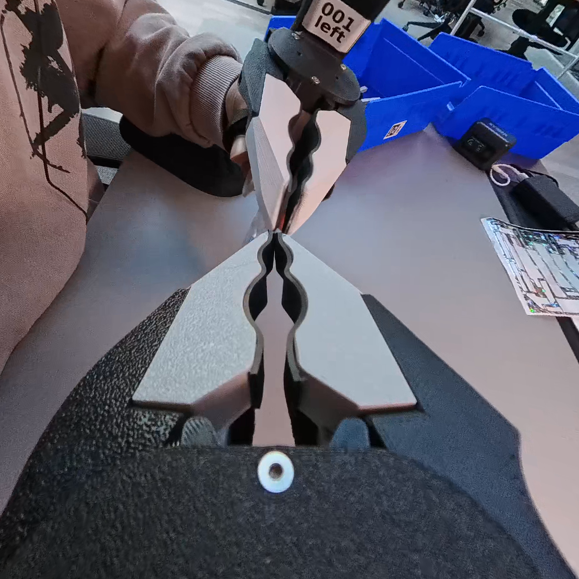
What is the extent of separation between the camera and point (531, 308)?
1.335 feet

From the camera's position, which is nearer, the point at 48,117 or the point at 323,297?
the point at 323,297

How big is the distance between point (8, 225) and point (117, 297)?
9.5cm

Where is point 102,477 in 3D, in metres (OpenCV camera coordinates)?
(-0.032, 0.031, 0.053)

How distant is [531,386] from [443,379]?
0.37 meters

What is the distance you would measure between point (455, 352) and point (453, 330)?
0.03 metres

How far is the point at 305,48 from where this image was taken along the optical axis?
192 millimetres

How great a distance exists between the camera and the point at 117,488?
1.96 inches

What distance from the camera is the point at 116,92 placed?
307 mm

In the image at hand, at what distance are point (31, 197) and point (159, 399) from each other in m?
0.22

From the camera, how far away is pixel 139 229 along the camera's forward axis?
0.973 feet

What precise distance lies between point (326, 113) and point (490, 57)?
2.359ft

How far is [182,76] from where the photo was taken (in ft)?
0.84

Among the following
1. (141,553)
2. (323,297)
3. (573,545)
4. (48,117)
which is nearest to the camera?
(141,553)

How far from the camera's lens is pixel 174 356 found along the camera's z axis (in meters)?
0.07

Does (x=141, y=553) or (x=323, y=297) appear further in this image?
(x=323, y=297)

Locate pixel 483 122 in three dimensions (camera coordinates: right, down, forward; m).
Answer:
(0.341, -0.299, 0.515)

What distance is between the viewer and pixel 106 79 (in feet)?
0.98

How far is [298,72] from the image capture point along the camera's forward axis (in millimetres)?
178

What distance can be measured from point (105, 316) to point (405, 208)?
40.2cm

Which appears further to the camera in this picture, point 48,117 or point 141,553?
point 48,117

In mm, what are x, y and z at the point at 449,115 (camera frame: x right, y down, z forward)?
(294, -326, 534)

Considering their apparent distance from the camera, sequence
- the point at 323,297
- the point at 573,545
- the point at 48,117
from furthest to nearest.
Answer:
the point at 573,545 → the point at 48,117 → the point at 323,297
